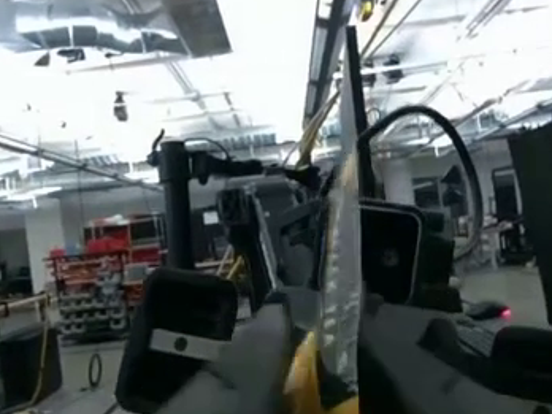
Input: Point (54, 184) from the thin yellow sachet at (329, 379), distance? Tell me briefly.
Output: It comes to 5.53 m.
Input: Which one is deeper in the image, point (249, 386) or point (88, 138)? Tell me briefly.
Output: Point (88, 138) is farther.
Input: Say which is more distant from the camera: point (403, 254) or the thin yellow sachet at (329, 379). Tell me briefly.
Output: I think point (403, 254).
